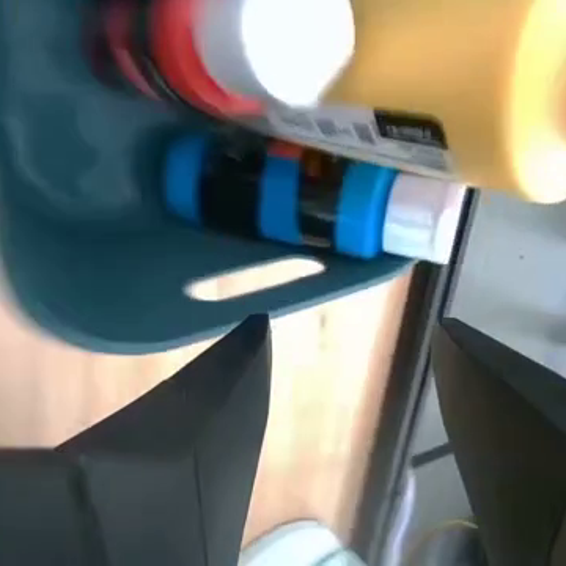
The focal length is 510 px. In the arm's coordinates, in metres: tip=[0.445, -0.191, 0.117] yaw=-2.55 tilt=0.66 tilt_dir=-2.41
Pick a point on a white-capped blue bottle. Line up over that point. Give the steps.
White-capped blue bottle: pixel (277, 191)
Spot straight below the gripper: (219, 298)
Gap right in the picture ≈ 0.026 m
Gap up in the picture ≈ 0.031 m
Picture right, in the arm's axes = (cos(yaw), sin(yaw)) = (cos(-2.55), sin(-2.55)) = (-0.830, -0.558)
Picture up, in the arm's axes = (-sin(yaw), cos(yaw)) = (0.558, -0.830)
Move = gap right × picture right + gap up × picture up = 0.026 × (-0.830, -0.558) + 0.031 × (0.558, -0.830) = (-0.004, -0.040) m
Goal = tip + move = (0.445, -0.191) + (-0.004, -0.040) = (0.441, -0.231) m
Length of the move = √((-0.004)² + (-0.040)²) = 0.040 m
Lined up already (within 0.02 m)? 0.040 ≥ 0.02, so no
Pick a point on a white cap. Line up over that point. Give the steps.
White cap: pixel (274, 44)
Spot straight below the gripper: (219, 298)
Gap right in the picture ≈ -0.009 m (as if seen from straight overhead; perspective puts the point's pixel right of the landing spot)
Gap up in the picture ≈ 0.066 m
Picture right, in the arm's axes = (cos(yaw), sin(yaw)) = (cos(-2.55), sin(-2.55)) = (-0.830, -0.558)
Picture up, in the arm's axes = (-sin(yaw), cos(yaw)) = (0.558, -0.830)
Move = gap right × picture right + gap up × picture up = -0.009 × (-0.830, -0.558) + 0.066 × (0.558, -0.830) = (0.044, -0.050) m
Goal = tip + move = (0.445, -0.191) + (0.044, -0.050) = (0.489, -0.241) m
Length of the move = √(0.044² + (-0.050)²) = 0.067 m
Lined up already (within 0.02 m)? 0.067 ≥ 0.02, so no
